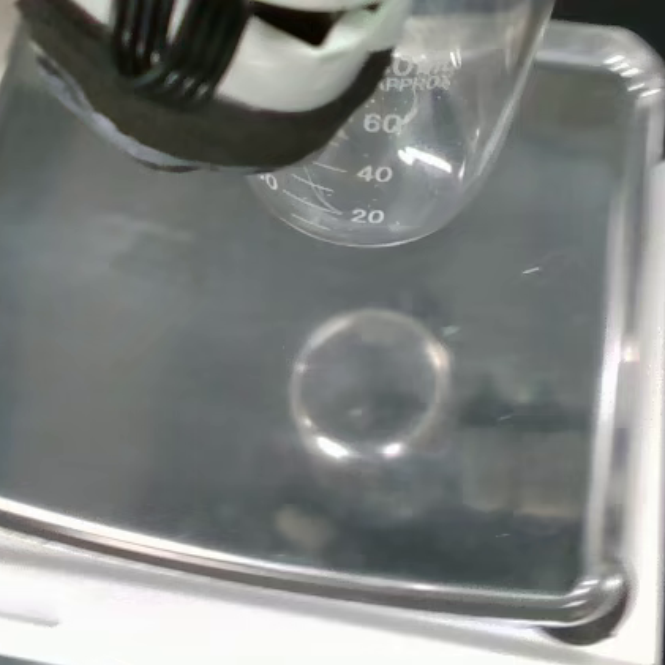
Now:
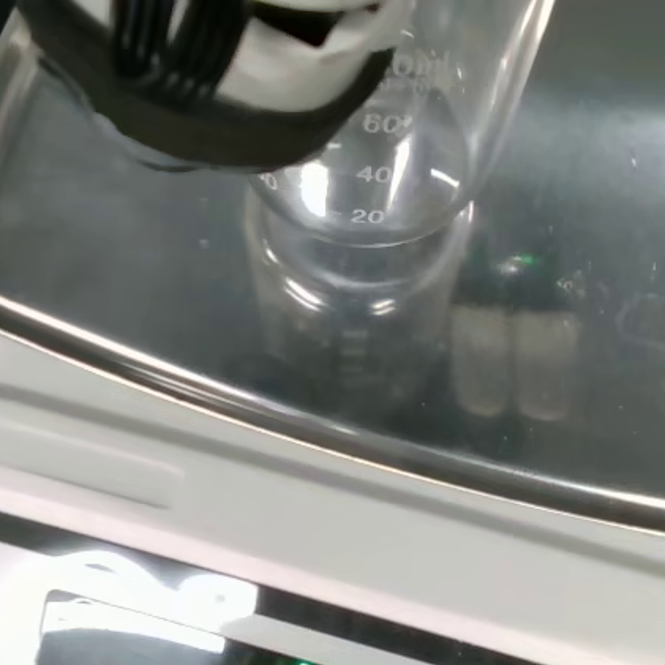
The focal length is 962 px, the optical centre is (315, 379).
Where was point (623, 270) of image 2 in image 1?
[415, 392]
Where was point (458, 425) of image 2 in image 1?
[285, 536]
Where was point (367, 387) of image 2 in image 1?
[210, 511]
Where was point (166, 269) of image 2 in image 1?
[44, 426]
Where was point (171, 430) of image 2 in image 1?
[61, 558]
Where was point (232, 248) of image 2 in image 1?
[98, 403]
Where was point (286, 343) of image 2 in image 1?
[144, 480]
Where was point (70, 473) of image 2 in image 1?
out of view
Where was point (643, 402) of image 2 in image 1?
[433, 502]
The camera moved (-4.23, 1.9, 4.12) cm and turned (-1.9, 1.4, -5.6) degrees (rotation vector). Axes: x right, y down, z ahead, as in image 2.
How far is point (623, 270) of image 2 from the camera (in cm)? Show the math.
Match in image 1: (415, 392)
Lens distortion: small
Corrected for the turn = (415, 392) rotated by (1.9, -1.4, 5.6) degrees = (391, 369)
Shift in x = 391 - 623 = -232 px
Pixels from centre = 391 - 315 = 76 px
Depth = (focal length · move right - pixels from centre · move ahead) / shift = (962 · (-4.23) - 76 · 4.12) / (-232) = (-4069.26 - 313.12) / (-232) = -4382.38 / (-232) = 18.9 cm
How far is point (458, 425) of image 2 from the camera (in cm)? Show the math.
Match in image 1: (285, 536)
Lens distortion: small
Corrected for the turn = (285, 536) rotated by (1.9, -1.4, 5.6) degrees = (248, 499)
Shift in x = 248 - 458 = -210 px
Pixels from centre = 248 - 315 = -67 px
Depth = (focal length · move right - pixels from centre · move ahead) / shift = (962 · (-4.23) - (-67) · 4.12) / (-210) = (-4069.26 - (-276.04)) / (-210) = -3793.22 / (-210) = 18.1 cm
